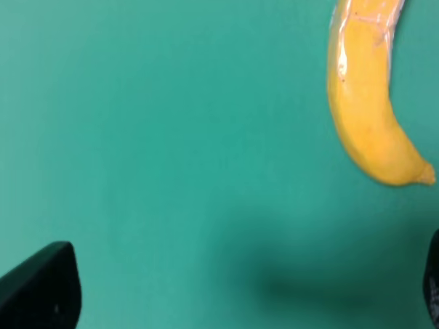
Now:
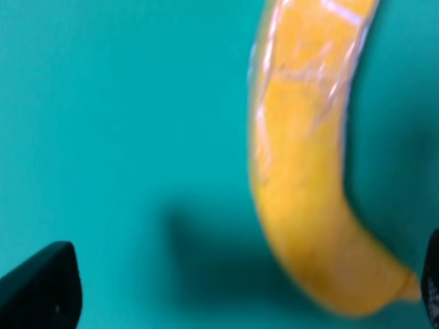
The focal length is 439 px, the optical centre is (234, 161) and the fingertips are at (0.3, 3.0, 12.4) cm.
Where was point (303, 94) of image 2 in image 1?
[367, 30]
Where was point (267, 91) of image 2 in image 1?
[346, 27]
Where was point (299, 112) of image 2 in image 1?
[364, 40]
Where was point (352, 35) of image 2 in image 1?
out of view
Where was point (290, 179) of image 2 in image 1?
[358, 80]
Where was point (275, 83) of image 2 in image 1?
[351, 22]
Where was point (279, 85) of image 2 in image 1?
[353, 24]
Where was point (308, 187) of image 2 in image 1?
[369, 85]
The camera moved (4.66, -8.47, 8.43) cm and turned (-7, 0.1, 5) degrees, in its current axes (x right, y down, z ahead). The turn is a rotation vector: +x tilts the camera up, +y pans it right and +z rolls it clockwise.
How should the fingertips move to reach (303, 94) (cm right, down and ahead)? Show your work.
In image 1: (367, 30)
Lens distortion: small
Corrected for the turn = (367, 30) rotated by (7, -0.1, -5) degrees = (358, -43)
Parallax in y = -43 - 94 = -137 px
Pixels from centre = -43 - 161 = -204 px
Depth = (focal length * move down - pixels from centre * move ahead) / parallax = (439 * (-8.47) - (-204) * 8.43) / (-137) = (-3718.33 - (-1719.72)) / (-137) = -1998.61 / (-137) = 14.6 cm
Right of the camera = (x - centre x) * depth / focal length = (303 - 234) * 14.6 / 439 = 2.3 cm
Down from the camera = (y - centre y) * depth / focal length = (94 - 161) * 14.6 / 439 = -2.2 cm
From the fingertips = (right, down, depth) - fingertips = (2.3, -2.2, 14.6) - (0.3, 3.0, 12.4) = (2.0, -5.2, 2.2) cm
Would the fingertips close on that exact spot? no
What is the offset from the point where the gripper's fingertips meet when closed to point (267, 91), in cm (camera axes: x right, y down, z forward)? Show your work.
In image 1: (346, 27)
Lens distortion: small
Corrected for the turn = (346, 27) rotated by (7, -0.1, -5) degrees = (335, -44)
Parallax in y = -44 - 91 = -135 px
Pixels from centre = -44 - 161 = -205 px
Depth = (focal length * move down - pixels from centre * move ahead) / parallax = (439 * (-8.47) - (-205) * 8.43) / (-135) = (-3718.33 - (-1728.15)) / (-135) = -1990.18 / (-135) = 14.7 cm
Right of the camera = (x - centre x) * depth / focal length = (267 - 234) * 14.7 / 439 = 1.1 cm
Down from the camera = (y - centre y) * depth / focal length = (91 - 161) * 14.7 / 439 = -2.3 cm
From the fingertips = (right, down, depth) - fingertips = (1.1, -2.3, 14.7) - (0.3, 3.0, 12.4) = (0.8, -5.3, 2.3) cm
Would the fingertips close on that exact spot? no
